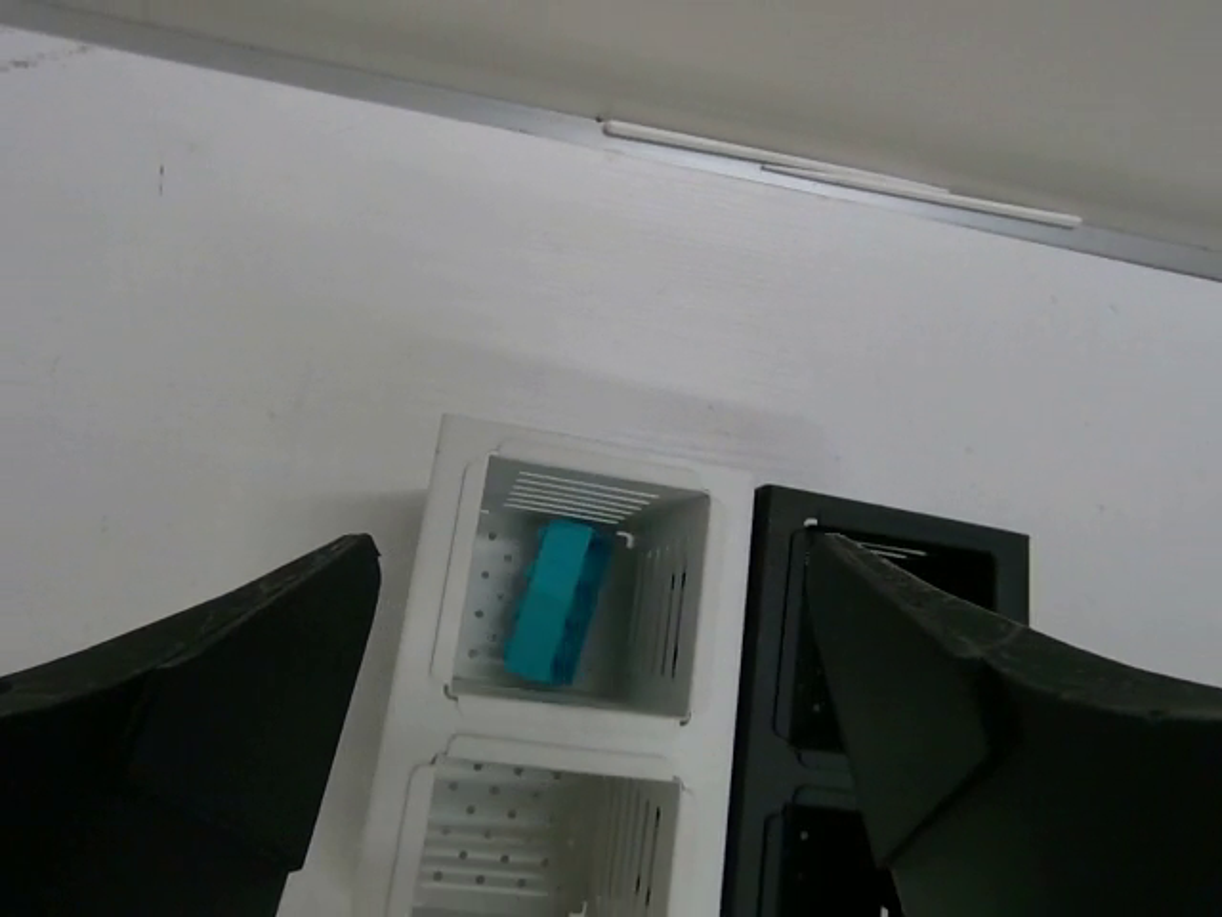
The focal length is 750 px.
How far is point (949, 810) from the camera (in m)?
0.085
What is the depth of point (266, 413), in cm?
35.1
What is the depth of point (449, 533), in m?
0.231
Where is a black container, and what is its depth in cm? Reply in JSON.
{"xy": [799, 858], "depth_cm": 23.4}
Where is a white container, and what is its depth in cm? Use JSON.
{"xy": [638, 736], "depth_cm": 22.9}
